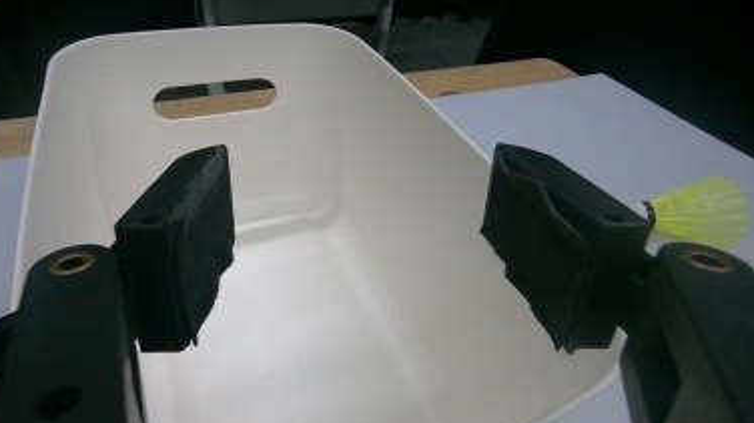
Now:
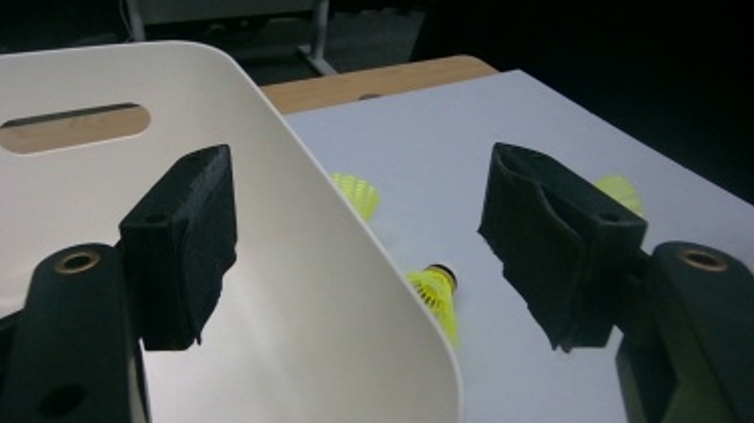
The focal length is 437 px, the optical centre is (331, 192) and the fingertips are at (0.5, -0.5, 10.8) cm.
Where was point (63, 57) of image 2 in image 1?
[211, 33]
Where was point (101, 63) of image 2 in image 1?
[242, 41]
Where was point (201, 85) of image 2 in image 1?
[326, 65]
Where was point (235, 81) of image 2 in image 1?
[366, 62]
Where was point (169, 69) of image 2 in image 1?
[299, 49]
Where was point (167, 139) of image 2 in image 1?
[288, 114]
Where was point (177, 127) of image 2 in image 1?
[298, 104]
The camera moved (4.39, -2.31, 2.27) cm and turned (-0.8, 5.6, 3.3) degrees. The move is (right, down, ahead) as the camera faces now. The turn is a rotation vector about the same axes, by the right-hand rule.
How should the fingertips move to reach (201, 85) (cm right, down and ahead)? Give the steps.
Match in image 1: (326, 65)
Lens distortion: small
With the camera's turn undone = (326, 65) rotated by (0.8, -5.6, -3.3) degrees = (275, 59)
Parallax in x = 275 - 201 = 74 px
Pixels from centre = 275 - 331 = -56 px
Depth = (focal length * move right - pixels from centre * move ahead) / parallax = (437 * 4.39 - (-56) * 2.27) / 74 = (1918.43 - (-127.12)) / 74 = 2045.55 / 74 = 27.6 cm
Right of the camera = (x - centre x) * depth / focal length = (201 - 331) * 27.6 / 437 = -8.2 cm
Down from the camera = (y - centre y) * depth / focal length = (85 - 192) * 27.6 / 437 = -6.8 cm
Offset = (right, down, depth) - fingertips = (-8.2, -6.8, 27.6) - (0.5, -0.5, 10.8) = (-8.7, -6.3, 16.8) cm
Between the fingers? no
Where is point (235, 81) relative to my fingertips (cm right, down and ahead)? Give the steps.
Match in image 1: (366, 62)
Lens distortion: small
With the camera's turn undone = (366, 62) rotated by (0.8, -5.6, -3.3) degrees = (316, 55)
Parallax in x = 316 - 235 = 81 px
Pixels from centre = 316 - 331 = -15 px
Depth = (focal length * move right - pixels from centre * move ahead) / parallax = (437 * 4.39 - (-15) * 2.27) / 81 = (1918.43 - (-34.05)) / 81 = 1952.48 / 81 = 24.1 cm
Right of the camera = (x - centre x) * depth / focal length = (235 - 331) * 24.1 / 437 = -5.3 cm
Down from the camera = (y - centre y) * depth / focal length = (81 - 192) * 24.1 / 437 = -6.1 cm
Offset = (right, down, depth) - fingertips = (-5.3, -6.1, 24.1) - (0.5, -0.5, 10.8) = (-5.8, -5.6, 13.3) cm
Between the fingers? no
